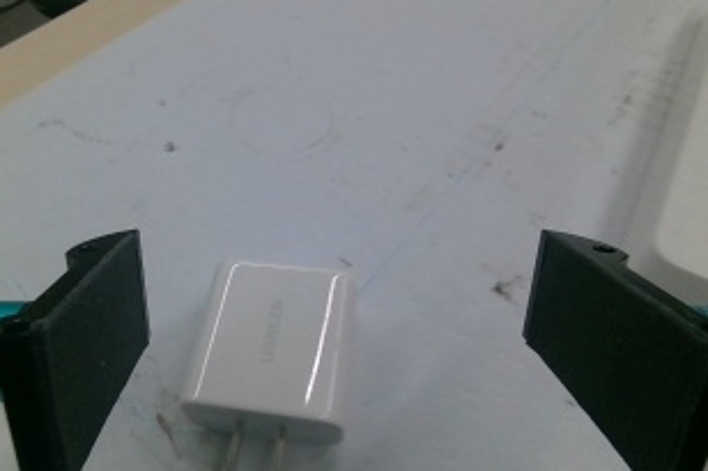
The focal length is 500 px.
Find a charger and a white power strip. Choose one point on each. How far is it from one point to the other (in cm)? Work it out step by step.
Charger: at (265, 375), depth ~ 14.1 cm
White power strip: at (702, 237), depth ~ 15.8 cm
Offset in the image plane ~ 14.4 cm
Depth offset = 15.8 - 14.1 = 1.7 cm
Total distance = sqrt(offset in the image plane**2 + depth offset**2) = sqrt(14.4**2 + 1.7**2) = 14.5 cm
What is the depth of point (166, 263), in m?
0.20
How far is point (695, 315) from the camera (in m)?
0.07
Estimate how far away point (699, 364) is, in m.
0.07
